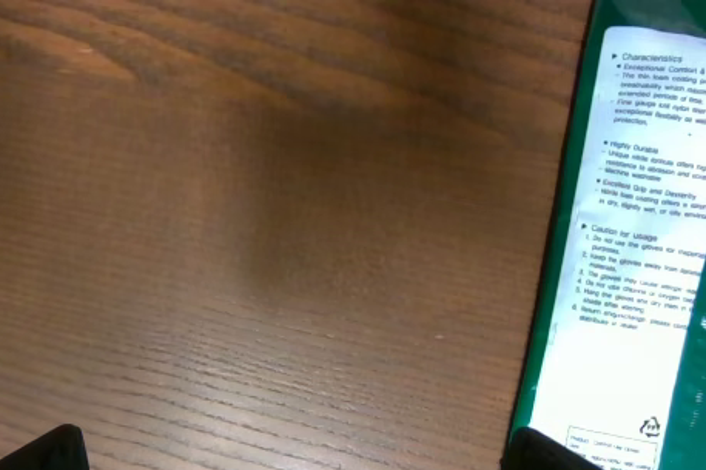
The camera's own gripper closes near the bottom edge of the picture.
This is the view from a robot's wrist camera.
Input: how much further does the gripper need to advance to be level with the long green package
Options: 5.2 cm | 8.3 cm
Output: 8.3 cm
Input: Which direction and how far sideways to align the fingertips with the long green package?
Options: right 13.9 cm | left 13.9 cm
Output: right 13.9 cm
